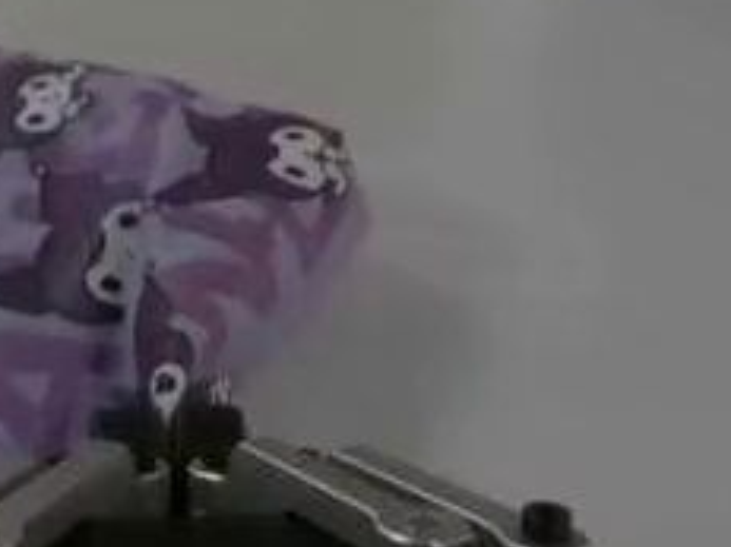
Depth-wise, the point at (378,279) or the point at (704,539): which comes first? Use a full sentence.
Of the point at (704,539) and the point at (378,279), the one nearer the lens is the point at (704,539).

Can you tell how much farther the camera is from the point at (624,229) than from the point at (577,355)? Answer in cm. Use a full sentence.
The depth gap between the point at (577,355) and the farther point at (624,229) is 4.4 cm.

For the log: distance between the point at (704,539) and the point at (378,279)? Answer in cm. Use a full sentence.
A straight line from the point at (704,539) to the point at (378,279) would be 10.4 cm long.

